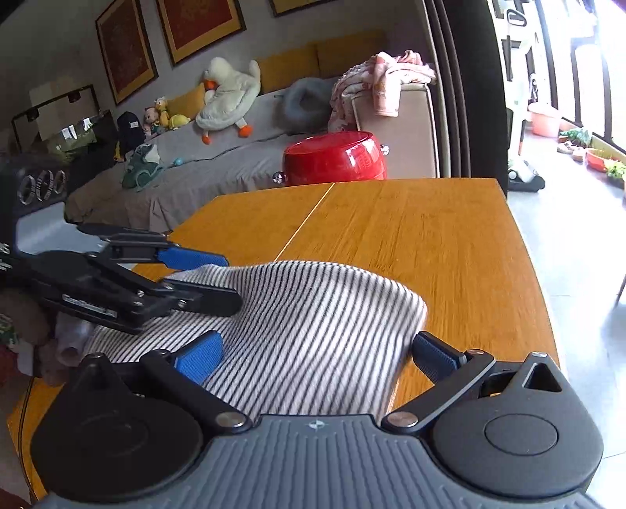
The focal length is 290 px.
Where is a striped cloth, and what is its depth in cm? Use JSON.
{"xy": [318, 340], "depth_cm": 12.2}
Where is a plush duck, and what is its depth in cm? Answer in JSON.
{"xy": [233, 91], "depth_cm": 154.8}
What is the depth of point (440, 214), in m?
0.329
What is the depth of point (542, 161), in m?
1.727
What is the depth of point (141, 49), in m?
1.625
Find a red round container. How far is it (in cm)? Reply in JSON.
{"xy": [346, 156], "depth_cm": 61.4}
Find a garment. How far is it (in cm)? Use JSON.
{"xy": [383, 73], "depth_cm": 70.2}
